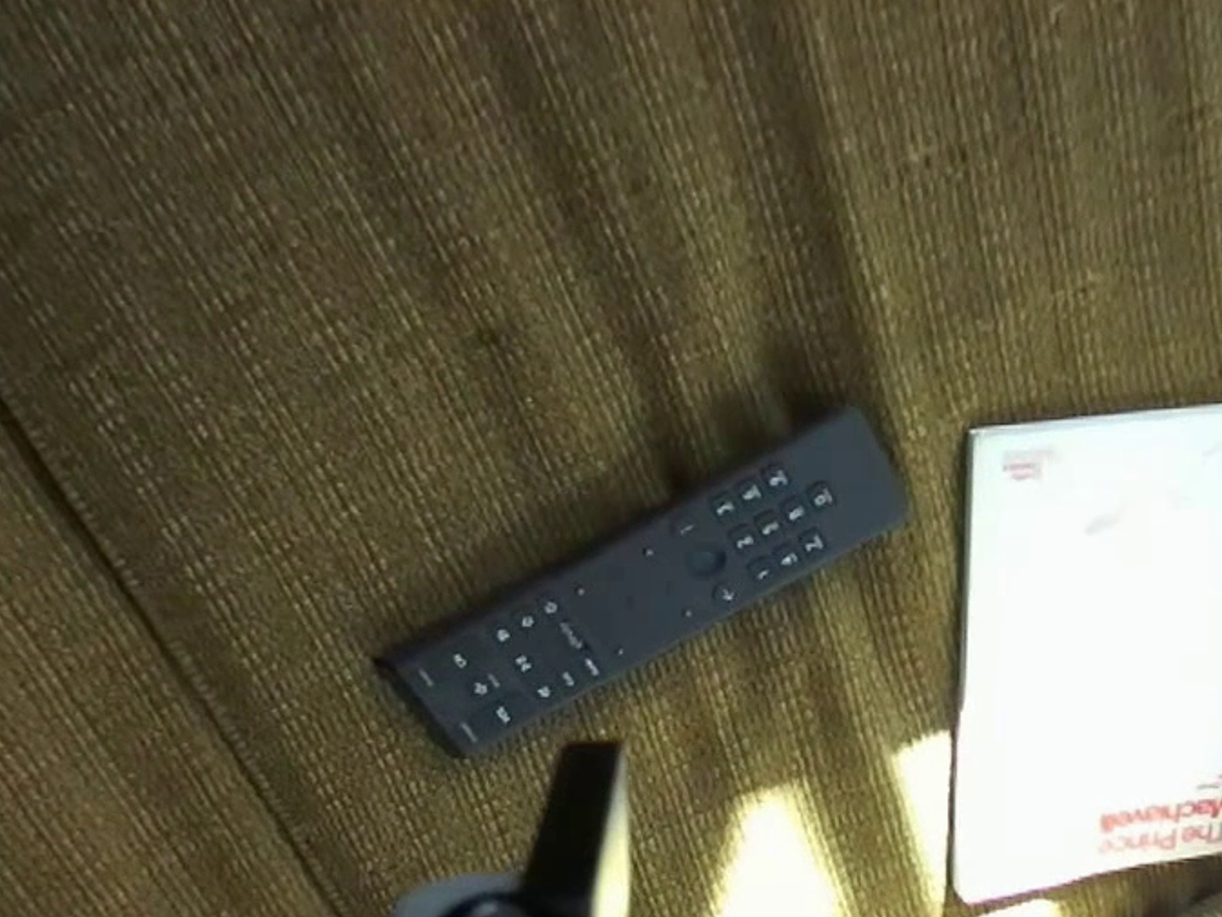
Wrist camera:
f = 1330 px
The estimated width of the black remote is 1.7 inches.
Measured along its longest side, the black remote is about 6.8 inches.
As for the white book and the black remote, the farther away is the white book.
